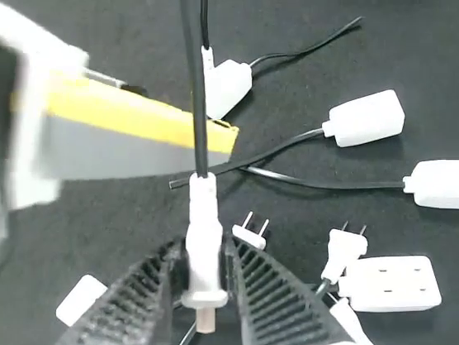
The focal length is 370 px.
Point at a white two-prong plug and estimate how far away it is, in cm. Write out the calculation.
Position in the image: (203, 240)
Opposite edges: (204, 177), (204, 333)
Size in pixels = 333 - 177 = 156 px
Actual size ~ 5.4 cm
Distance = focal length * actual size / size in pixels = 370 * 5.4 / 156 = 12.8 cm
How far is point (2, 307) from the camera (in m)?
0.248
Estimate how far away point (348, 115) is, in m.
0.279
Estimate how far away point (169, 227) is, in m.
0.267
